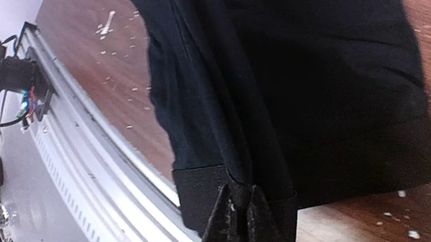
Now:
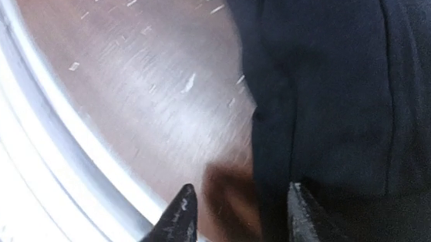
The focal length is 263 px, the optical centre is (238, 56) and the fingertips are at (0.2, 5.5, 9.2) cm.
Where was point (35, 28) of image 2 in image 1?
[106, 113]
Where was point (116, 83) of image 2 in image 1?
[149, 130]
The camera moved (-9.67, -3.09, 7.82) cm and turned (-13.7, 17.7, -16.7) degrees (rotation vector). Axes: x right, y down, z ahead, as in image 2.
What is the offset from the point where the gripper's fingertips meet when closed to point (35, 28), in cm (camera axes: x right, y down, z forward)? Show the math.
Same point in image 1: (106, 113)
Lens distortion: too large to triangulate
Depth by eye ~ 12.3 cm
Right of the camera ~ -12.1 cm
Down from the camera ~ -1.6 cm
Offset = (right, down, depth) - fingertips = (-12.1, -1.6, 12.3) - (0.2, 5.5, 9.2) = (-12.3, -7.1, 3.1) cm
Between the fingers? no
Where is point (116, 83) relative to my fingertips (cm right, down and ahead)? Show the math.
Same point in image 1: (149, 130)
Lens distortion: too large to triangulate
Depth by eye ~ 11.3 cm
Right of the camera ~ -5.7 cm
Down from the camera ~ 1.3 cm
Offset = (right, down, depth) - fingertips = (-5.7, 1.3, 11.3) - (0.2, 5.5, 9.2) = (-5.9, -4.2, 2.1) cm
Between the fingers? no
